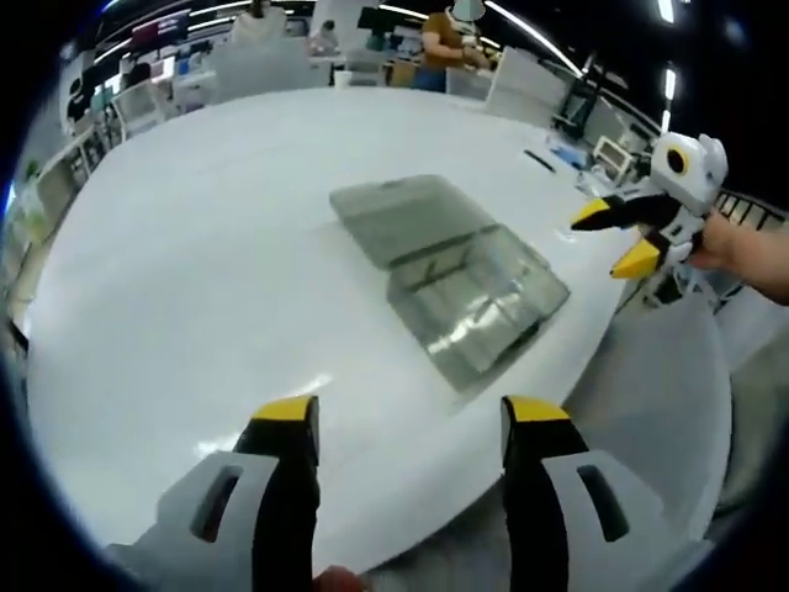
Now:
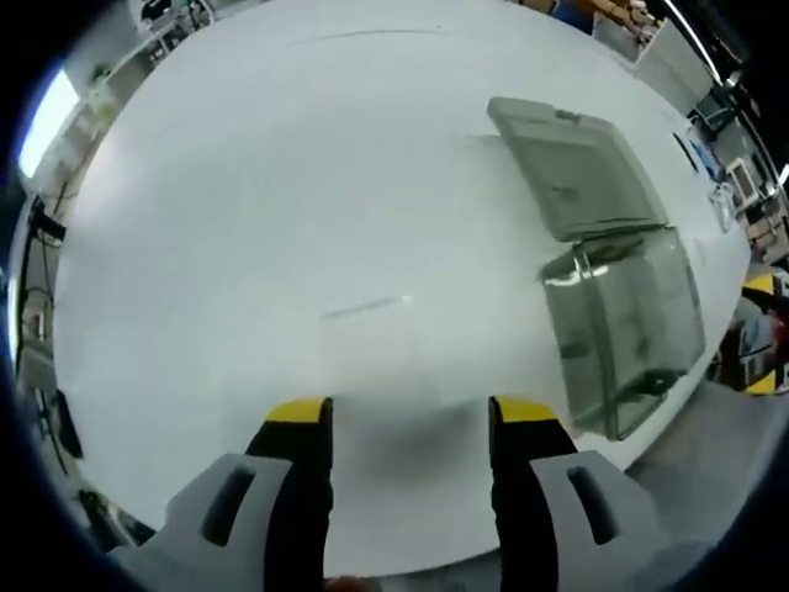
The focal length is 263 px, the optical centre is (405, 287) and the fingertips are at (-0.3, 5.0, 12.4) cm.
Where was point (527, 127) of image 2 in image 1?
[355, 207]
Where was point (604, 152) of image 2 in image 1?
[432, 197]
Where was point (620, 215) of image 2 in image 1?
[444, 236]
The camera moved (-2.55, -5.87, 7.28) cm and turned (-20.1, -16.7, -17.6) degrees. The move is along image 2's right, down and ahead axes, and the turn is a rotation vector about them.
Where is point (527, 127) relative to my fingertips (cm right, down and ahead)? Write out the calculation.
Same point in image 1: (355, 207)
Lens distortion: too large to triangulate
Depth by eye ≈ 15.5 cm
Right of the camera ≈ 9.1 cm
Down from the camera ≈ -12.0 cm
From the fingertips = (right, down, depth) - fingertips = (9.1, -12.0, 15.5) - (-0.3, 5.0, 12.4) = (9.4, -17.0, 3.1) cm
If I closed now, would that point be between the fingertips? no
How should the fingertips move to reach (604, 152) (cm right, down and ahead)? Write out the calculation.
Same point in image 1: (432, 197)
Lens distortion: too large to triangulate
Depth by eye ≈ 17.3 cm
Right of the camera ≈ 19.2 cm
Down from the camera ≈ -13.0 cm
From the fingertips = (right, down, depth) - fingertips = (19.2, -13.0, 17.3) - (-0.3, 5.0, 12.4) = (19.5, -18.0, 4.9) cm
If I closed now, would that point be between the fingertips? no
